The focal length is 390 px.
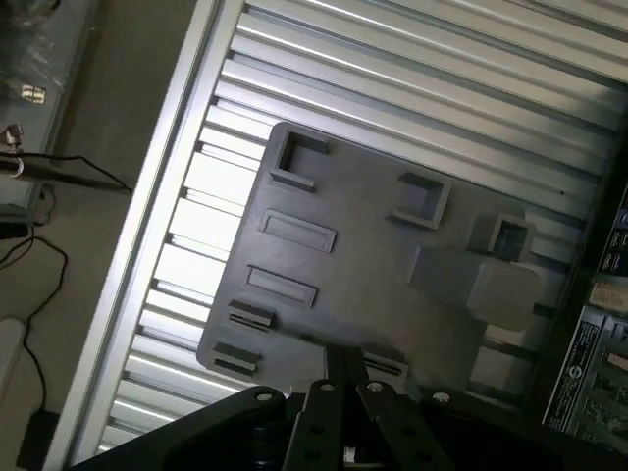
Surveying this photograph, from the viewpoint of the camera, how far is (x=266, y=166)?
1.020ft

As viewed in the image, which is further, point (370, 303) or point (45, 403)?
point (45, 403)

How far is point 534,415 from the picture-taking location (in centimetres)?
30.5

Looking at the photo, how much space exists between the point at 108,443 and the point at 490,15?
0.476 m

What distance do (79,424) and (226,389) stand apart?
12.8cm

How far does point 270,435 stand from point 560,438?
66 mm

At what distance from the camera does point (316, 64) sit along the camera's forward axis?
1.041 ft

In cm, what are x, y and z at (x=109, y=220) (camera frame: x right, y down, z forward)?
(-60.7, -5.9, 114.3)

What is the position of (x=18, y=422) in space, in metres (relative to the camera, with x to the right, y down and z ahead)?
(-0.896, 0.554, 1.161)

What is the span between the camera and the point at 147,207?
317 millimetres

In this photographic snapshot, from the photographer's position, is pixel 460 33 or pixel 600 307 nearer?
pixel 600 307

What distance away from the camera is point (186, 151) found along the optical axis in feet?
1.034

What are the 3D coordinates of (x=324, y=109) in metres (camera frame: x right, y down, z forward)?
(0.009, -0.107, 0.317)

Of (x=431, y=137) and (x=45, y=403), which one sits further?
(x=45, y=403)

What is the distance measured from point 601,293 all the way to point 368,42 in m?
0.268

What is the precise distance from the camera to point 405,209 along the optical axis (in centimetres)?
31.0

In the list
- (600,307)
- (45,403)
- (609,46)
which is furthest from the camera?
(45,403)

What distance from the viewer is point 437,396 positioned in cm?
10.2

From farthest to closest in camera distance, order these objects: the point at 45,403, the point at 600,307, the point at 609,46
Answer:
the point at 45,403, the point at 609,46, the point at 600,307

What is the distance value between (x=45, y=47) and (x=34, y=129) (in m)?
0.217

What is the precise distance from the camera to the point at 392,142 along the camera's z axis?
0.316 m

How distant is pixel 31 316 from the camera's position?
1153 mm

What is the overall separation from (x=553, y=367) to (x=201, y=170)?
0.325m
